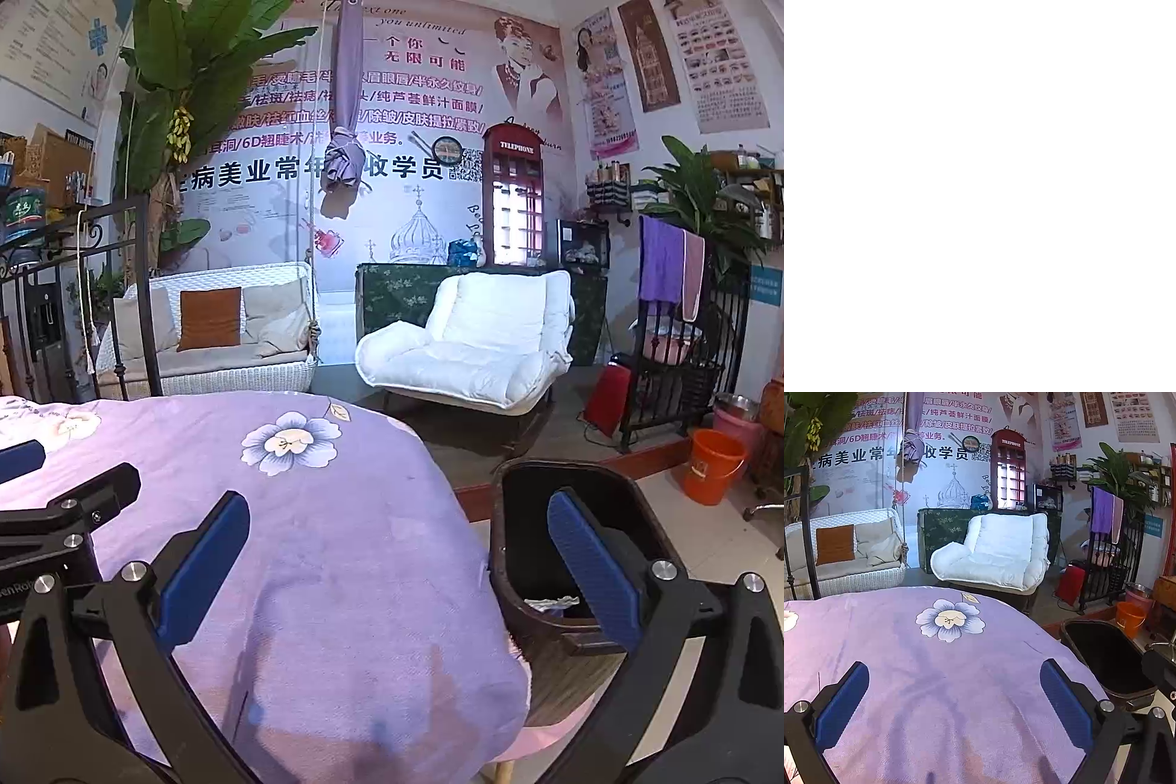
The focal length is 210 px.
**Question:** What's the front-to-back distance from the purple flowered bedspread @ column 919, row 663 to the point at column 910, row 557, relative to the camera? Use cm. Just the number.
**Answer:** 222.9

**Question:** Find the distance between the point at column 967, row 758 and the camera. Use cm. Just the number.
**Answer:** 16.3

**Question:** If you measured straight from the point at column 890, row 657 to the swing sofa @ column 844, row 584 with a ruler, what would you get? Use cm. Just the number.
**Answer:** 114.9

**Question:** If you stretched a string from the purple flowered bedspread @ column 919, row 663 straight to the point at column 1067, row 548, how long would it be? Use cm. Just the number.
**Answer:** 289.9

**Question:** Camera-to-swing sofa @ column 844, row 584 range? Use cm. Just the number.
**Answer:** 118.8

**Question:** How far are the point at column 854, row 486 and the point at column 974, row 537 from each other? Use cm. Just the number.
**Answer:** 156.5

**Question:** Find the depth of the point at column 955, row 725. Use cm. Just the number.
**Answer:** 20.4

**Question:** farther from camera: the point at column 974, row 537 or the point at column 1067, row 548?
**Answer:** point at column 1067, row 548

